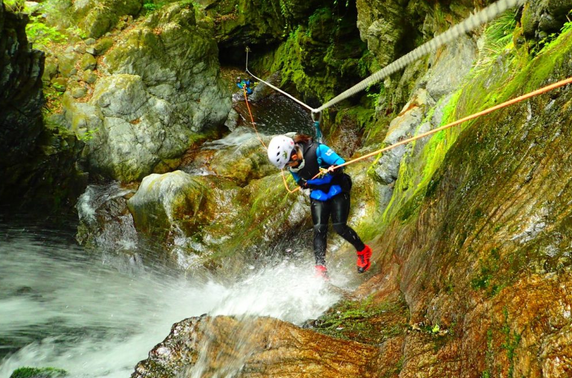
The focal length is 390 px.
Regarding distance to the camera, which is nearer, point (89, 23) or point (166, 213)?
point (166, 213)

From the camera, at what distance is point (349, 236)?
234 inches

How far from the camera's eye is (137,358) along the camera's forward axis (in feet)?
17.1

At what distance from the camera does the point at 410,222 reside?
521cm

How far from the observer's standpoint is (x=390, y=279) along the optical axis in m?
4.93

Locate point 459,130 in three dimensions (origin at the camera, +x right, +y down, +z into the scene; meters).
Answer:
(2.29, -0.77, 5.12)

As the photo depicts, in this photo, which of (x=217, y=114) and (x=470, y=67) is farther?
(x=217, y=114)

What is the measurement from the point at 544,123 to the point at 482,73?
2.91m

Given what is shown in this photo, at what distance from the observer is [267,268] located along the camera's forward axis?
28.1ft

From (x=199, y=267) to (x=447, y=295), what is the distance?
24.6ft

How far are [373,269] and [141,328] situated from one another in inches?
167

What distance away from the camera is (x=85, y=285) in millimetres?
9687

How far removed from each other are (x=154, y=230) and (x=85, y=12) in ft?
40.7

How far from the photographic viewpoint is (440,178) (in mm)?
4339

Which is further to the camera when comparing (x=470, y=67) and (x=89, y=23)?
(x=89, y=23)

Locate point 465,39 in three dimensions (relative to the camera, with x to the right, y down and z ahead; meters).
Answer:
(3.62, -3.02, 7.79)

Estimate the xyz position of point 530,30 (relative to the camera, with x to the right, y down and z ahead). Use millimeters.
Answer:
(2722, -1766, 4299)

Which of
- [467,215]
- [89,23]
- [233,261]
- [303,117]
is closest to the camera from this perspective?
[467,215]

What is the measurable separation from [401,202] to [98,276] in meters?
8.21

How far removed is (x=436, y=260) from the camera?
3.59 metres

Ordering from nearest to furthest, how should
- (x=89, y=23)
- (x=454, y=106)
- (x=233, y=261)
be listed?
1. (x=454, y=106)
2. (x=233, y=261)
3. (x=89, y=23)

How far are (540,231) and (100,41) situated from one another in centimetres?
1859

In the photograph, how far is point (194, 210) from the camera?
10.7m
